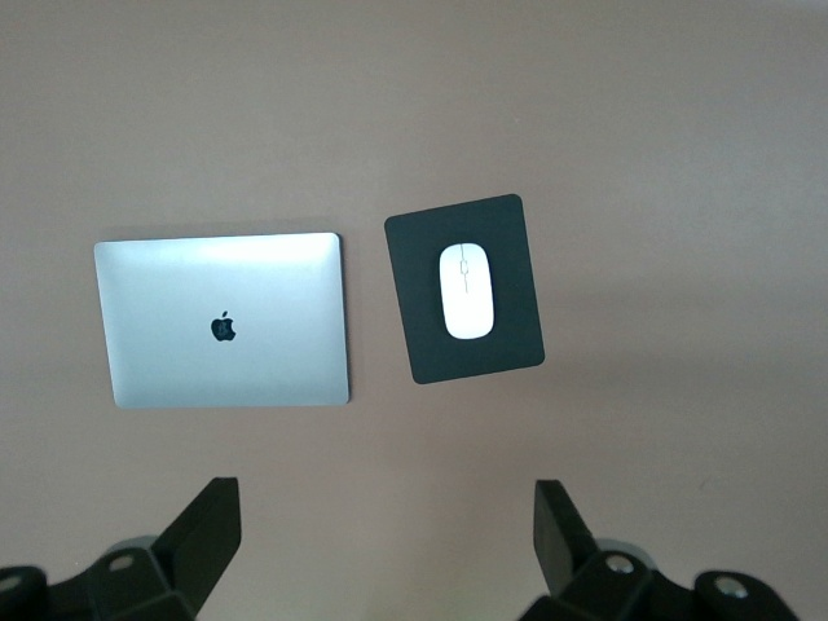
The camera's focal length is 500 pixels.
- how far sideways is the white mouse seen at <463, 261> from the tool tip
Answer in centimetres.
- 6.2 centimetres to the right
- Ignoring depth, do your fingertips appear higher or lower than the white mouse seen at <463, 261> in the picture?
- lower
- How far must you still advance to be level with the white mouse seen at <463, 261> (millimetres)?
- 422 millimetres
